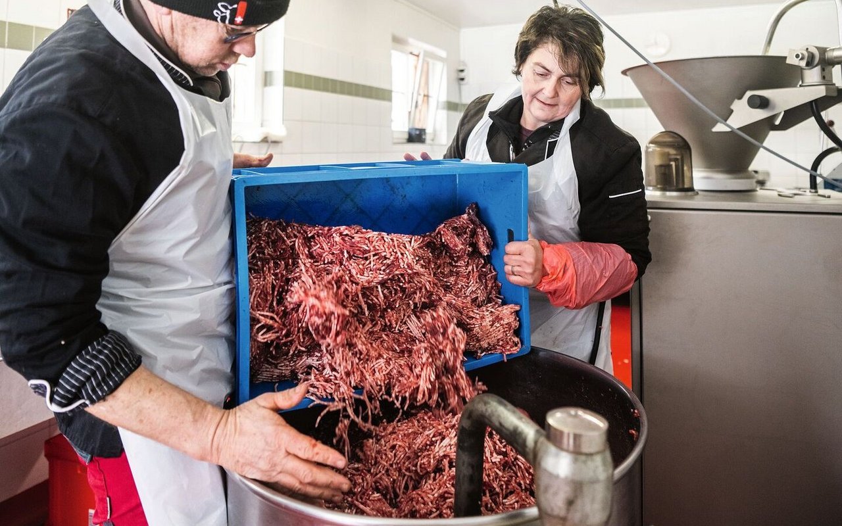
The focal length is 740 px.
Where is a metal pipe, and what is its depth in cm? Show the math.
Pixel: (475, 444)
Opposite edges: (454, 515), (510, 403)
Apparent size = √((510 - 454)² + (515 - 403)²) = 125 px
True size ≈ 14.0 cm
Distance = focal length × true size / apparent size = 740 × 14.0 / 125 = 82.9 cm
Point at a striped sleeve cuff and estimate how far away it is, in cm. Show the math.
Pixel: (91, 375)
Opposite edges: (47, 402), (131, 348)
Apparent size = √((131 - 47)² + (402 - 348)²) = 100 px
True size ≈ 11.7 cm
Distance = focal length × true size / apparent size = 740 × 11.7 / 100 = 86.6 cm
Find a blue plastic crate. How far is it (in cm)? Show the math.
Pixel: (385, 214)
Opposite edges: (236, 242), (526, 198)
Apparent size = √((526 - 236)² + (242 - 198)²) = 293 px
True size ≈ 49.4 cm
Distance = focal length × true size / apparent size = 740 × 49.4 / 293 = 124.8 cm
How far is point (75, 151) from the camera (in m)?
0.820
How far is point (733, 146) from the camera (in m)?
1.846
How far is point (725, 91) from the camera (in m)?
1.758
